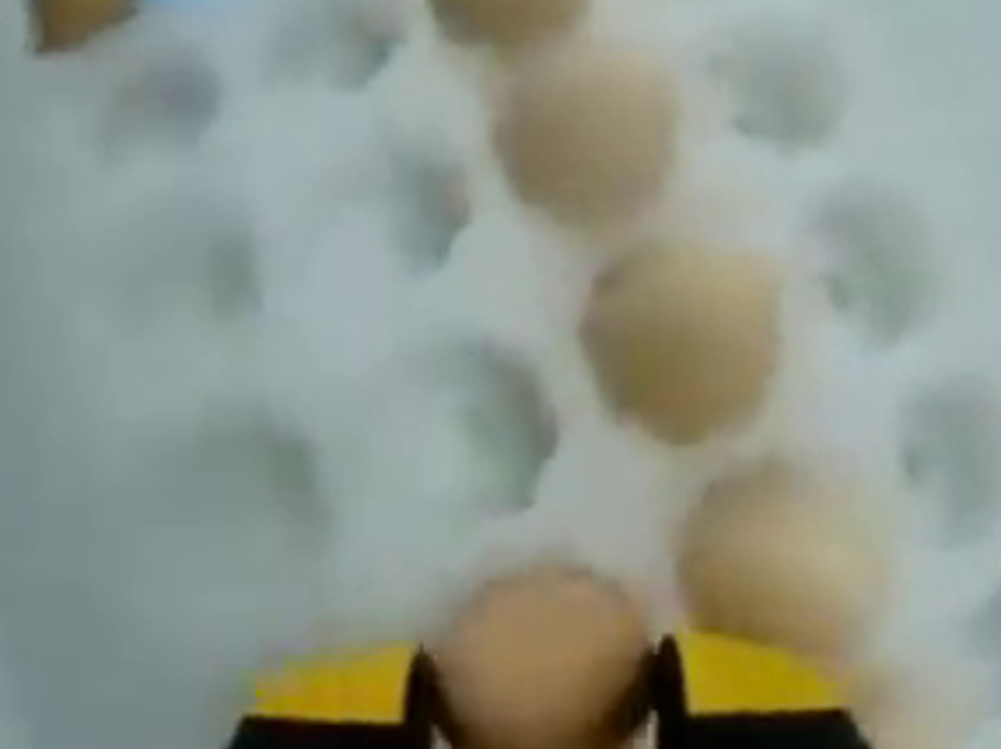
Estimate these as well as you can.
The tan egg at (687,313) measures 41 mm across.
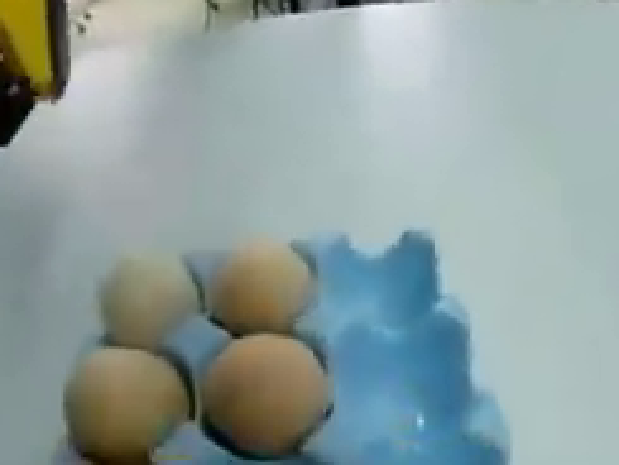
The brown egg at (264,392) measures 37 mm across.
